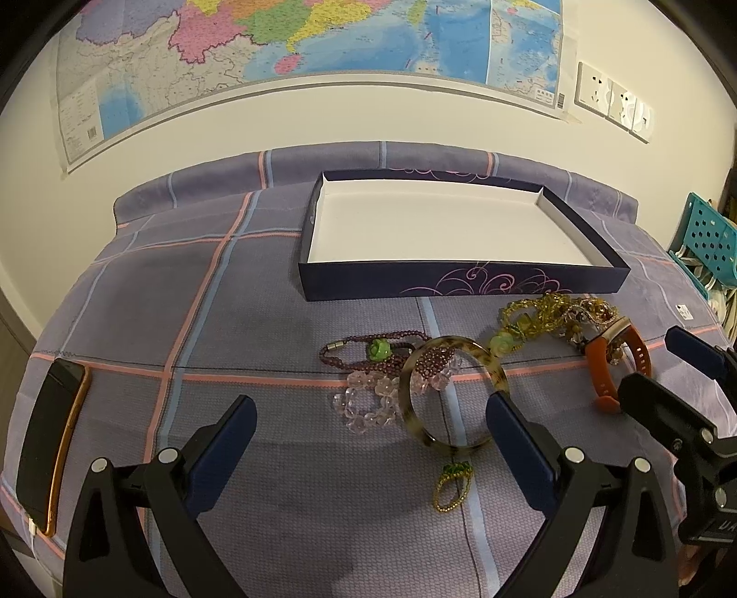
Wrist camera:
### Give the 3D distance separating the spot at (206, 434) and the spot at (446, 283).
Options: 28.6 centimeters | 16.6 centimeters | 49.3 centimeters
16.6 centimeters

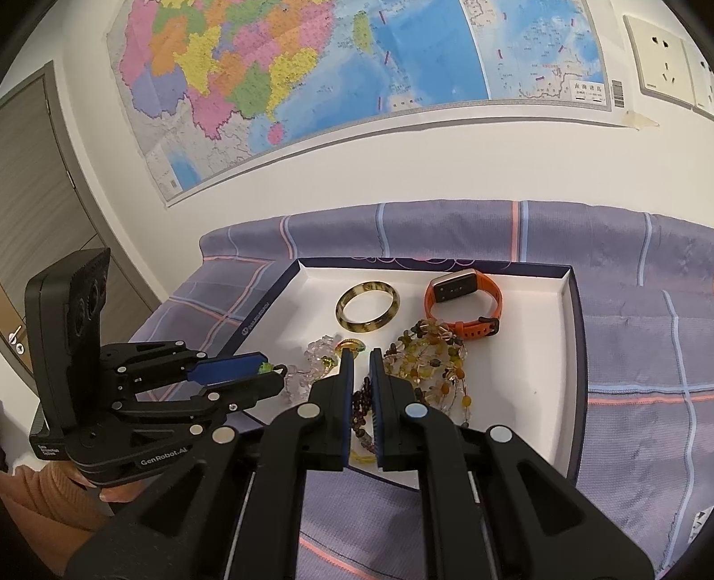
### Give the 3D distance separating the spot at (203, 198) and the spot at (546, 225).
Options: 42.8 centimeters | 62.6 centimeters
62.6 centimeters

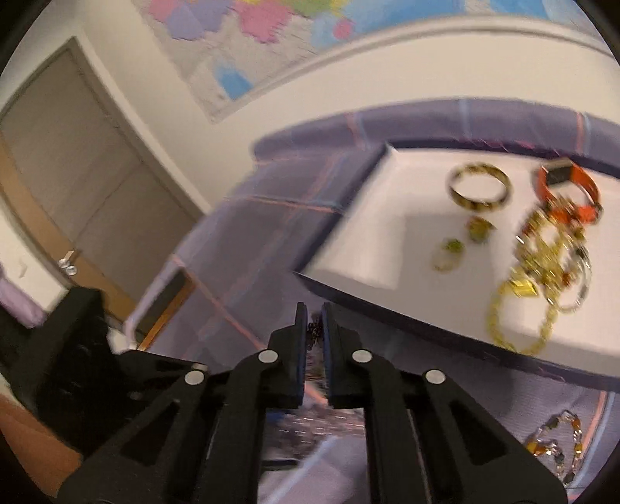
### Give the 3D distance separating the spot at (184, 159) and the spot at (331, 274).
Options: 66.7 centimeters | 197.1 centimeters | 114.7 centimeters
114.7 centimeters

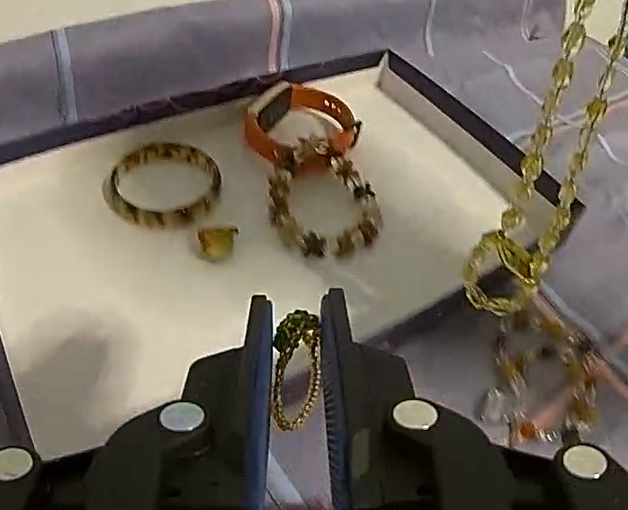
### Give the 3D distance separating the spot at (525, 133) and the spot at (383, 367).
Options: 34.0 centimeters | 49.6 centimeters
34.0 centimeters

